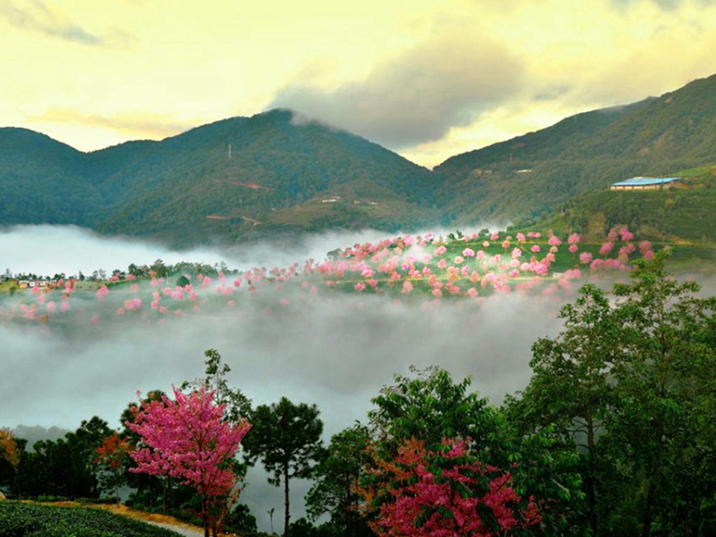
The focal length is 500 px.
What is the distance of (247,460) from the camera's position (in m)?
28.2

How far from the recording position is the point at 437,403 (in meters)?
12.7

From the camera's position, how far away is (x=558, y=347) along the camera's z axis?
1748cm

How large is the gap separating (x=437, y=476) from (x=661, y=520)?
12421mm

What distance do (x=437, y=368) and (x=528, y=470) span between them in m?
3.45

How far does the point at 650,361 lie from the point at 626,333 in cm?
513

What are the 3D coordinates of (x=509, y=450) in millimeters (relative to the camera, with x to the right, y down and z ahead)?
(3763, 4542, 12556)

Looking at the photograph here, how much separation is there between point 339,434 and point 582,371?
554 inches

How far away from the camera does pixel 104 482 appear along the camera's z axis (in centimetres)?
3345

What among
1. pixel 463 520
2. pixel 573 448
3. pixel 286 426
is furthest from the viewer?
pixel 286 426

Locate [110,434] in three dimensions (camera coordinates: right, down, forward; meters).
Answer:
(-19.10, 12.83, 37.35)

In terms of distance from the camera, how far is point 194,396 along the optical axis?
17905 millimetres

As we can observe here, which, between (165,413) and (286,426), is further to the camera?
(286,426)

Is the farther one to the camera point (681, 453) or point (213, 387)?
point (213, 387)

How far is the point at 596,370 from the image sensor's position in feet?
54.8

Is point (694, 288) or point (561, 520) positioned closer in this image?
point (561, 520)

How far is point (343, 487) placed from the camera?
25439 mm

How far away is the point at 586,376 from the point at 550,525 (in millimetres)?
5705

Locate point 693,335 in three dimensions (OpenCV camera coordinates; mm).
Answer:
(11439, 2308, 17510)

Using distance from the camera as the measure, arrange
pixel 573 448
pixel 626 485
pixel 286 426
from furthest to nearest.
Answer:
1. pixel 286 426
2. pixel 626 485
3. pixel 573 448

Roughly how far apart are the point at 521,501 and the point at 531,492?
33cm

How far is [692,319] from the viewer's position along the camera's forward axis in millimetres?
17800

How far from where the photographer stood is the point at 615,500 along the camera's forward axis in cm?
1703
